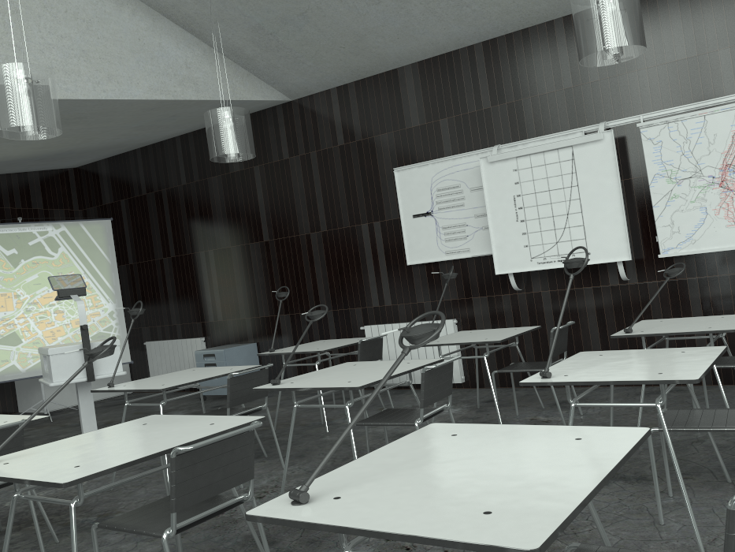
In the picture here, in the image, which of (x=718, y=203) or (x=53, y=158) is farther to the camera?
(x=53, y=158)

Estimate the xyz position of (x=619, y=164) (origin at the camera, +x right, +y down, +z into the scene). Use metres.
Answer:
(2.14, -0.94, 5.91)

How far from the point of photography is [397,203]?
7124 millimetres

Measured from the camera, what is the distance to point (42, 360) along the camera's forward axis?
18.2 feet

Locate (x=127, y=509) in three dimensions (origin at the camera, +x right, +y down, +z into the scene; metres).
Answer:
(-1.40, 1.35, 4.07)

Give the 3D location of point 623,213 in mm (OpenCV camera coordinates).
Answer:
(2089, -511, 5693)

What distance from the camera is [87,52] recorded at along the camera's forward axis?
223 inches

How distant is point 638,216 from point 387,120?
2684mm

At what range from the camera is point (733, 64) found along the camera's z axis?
5.42m

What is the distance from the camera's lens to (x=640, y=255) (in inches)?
231

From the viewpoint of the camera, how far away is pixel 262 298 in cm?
821

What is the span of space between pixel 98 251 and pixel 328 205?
3.03 metres

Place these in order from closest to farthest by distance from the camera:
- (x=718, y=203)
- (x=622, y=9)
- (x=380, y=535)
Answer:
(x=380, y=535) < (x=622, y=9) < (x=718, y=203)

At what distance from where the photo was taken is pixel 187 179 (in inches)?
346

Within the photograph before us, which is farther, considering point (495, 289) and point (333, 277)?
point (333, 277)

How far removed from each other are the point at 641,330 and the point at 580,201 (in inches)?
72.1

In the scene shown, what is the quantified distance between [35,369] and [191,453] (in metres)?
6.60

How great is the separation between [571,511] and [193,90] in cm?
602

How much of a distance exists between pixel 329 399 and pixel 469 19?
153 inches

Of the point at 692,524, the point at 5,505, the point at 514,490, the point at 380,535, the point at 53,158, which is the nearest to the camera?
the point at 380,535

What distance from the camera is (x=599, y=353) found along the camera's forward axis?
3532mm

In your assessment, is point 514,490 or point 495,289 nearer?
point 514,490

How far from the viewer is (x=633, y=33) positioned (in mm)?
3781
